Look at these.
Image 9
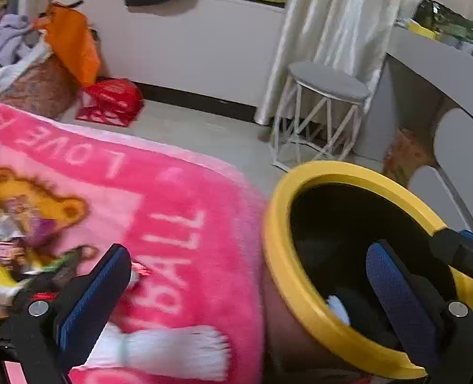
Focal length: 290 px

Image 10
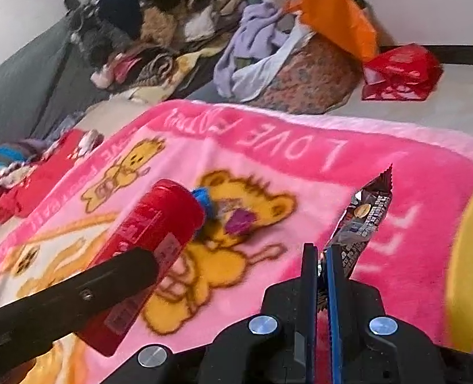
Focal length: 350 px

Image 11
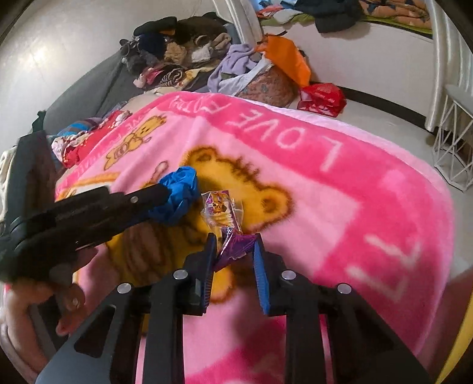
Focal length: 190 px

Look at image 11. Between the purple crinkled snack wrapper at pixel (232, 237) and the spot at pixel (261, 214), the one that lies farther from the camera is the spot at pixel (261, 214).
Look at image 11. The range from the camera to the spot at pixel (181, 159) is 23.4cm.
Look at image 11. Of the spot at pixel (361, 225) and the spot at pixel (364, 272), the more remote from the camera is the spot at pixel (361, 225).
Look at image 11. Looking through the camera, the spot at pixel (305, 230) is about 13.7cm away.
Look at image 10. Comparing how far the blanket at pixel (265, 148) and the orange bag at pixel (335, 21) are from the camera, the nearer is the blanket.
